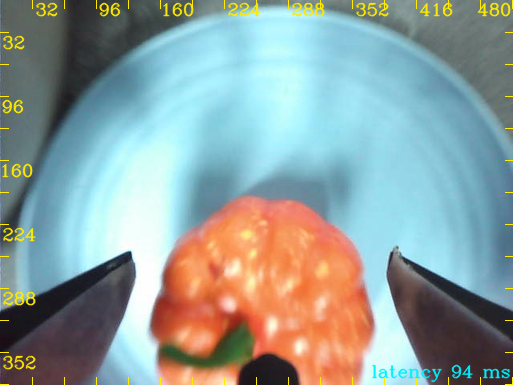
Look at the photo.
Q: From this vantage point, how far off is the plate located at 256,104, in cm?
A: roughly 16.0 cm
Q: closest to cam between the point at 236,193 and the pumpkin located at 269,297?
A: the pumpkin located at 269,297
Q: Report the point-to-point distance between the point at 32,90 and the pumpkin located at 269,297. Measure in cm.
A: roughly 10.1 cm
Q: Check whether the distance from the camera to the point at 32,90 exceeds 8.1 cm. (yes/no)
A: yes
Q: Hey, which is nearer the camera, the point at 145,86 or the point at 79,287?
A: the point at 79,287
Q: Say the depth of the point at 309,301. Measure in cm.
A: roughly 10.9 cm
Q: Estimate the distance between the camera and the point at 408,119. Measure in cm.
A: roughly 15.4 cm
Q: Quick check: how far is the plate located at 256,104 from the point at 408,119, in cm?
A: roughly 6.5 cm
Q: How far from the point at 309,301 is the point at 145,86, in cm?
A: roughly 10.2 cm
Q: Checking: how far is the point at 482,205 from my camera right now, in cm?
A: roughly 15.4 cm
